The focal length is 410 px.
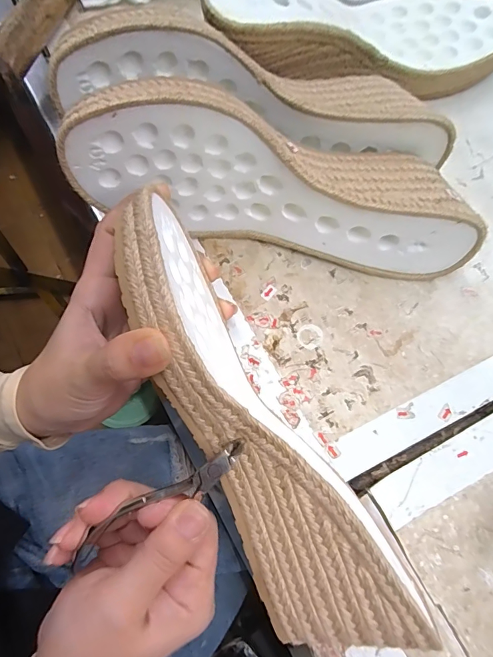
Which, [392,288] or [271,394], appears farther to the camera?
[392,288]

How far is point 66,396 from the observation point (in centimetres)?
19.3

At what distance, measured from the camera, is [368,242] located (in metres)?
0.283

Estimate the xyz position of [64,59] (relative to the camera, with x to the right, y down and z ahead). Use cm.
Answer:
(-9.8, -14.0, 23.0)

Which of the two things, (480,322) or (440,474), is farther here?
(480,322)

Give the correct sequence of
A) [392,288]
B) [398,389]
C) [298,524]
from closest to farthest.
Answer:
1. [298,524]
2. [398,389]
3. [392,288]

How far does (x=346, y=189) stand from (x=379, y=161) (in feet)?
0.142

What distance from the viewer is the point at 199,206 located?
0.920 ft

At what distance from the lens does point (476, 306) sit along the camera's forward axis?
0.979 ft

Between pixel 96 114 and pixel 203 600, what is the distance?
240 millimetres

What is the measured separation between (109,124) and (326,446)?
0.716ft

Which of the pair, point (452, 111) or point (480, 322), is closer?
point (480, 322)

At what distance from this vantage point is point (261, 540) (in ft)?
0.621

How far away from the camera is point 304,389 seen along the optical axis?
266 mm

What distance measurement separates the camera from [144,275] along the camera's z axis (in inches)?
7.15

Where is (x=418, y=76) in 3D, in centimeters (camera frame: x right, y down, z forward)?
(12.6, -18.4, 35.3)

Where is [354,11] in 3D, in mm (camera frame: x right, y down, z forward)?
(80, -241, 367)

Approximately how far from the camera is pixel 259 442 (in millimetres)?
189

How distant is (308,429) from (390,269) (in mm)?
126

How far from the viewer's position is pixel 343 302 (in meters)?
0.291

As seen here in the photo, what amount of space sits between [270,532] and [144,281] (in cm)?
13.3

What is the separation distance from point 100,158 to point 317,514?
0.218 m

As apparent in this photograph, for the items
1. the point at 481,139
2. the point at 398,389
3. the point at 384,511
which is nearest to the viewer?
the point at 384,511
